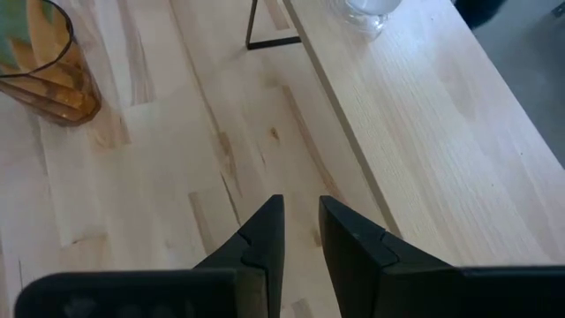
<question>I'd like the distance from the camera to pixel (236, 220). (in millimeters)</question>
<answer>approx. 334 millimeters</answer>
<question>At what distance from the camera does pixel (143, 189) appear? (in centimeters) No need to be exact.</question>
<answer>approx. 32 centimeters</answer>
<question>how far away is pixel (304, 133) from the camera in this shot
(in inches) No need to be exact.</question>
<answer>approx. 15 inches</answer>
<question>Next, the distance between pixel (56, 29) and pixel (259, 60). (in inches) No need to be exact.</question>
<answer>approx. 9 inches</answer>
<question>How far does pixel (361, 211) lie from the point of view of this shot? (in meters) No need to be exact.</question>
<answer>approx. 0.37 meters</answer>
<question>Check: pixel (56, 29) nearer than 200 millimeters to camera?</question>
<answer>no</answer>
